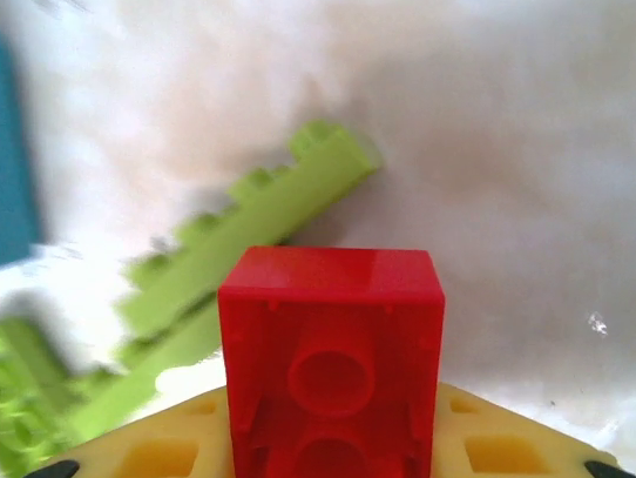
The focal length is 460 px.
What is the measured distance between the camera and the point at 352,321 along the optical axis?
0.063 meters

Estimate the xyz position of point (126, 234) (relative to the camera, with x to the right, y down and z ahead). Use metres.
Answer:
(-0.055, -0.001, 0.134)

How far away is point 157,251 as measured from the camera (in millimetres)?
133

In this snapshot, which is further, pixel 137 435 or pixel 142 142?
pixel 142 142

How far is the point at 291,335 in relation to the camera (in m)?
0.065

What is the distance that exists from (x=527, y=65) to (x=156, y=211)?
0.102m

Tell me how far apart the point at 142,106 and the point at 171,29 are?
0.070 feet

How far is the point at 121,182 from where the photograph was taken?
0.131m

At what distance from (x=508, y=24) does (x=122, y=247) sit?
117mm

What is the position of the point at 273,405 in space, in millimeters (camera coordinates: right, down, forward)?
(-6, 24, 67)

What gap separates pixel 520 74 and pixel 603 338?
0.216ft

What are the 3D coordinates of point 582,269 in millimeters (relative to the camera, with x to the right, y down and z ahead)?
(63, 7, 107)

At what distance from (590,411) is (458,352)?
3.5 centimetres

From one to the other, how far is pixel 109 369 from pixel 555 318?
0.414 feet

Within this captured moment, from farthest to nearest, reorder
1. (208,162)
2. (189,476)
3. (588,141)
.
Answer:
(208,162), (588,141), (189,476)

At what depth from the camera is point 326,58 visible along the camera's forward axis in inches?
4.41

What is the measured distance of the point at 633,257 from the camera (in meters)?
0.104

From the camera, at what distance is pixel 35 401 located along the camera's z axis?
0.464ft

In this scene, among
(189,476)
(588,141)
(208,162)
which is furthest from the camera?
(208,162)

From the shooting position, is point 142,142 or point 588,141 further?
point 142,142

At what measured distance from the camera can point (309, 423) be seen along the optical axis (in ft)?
0.221

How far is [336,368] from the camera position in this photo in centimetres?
6.5
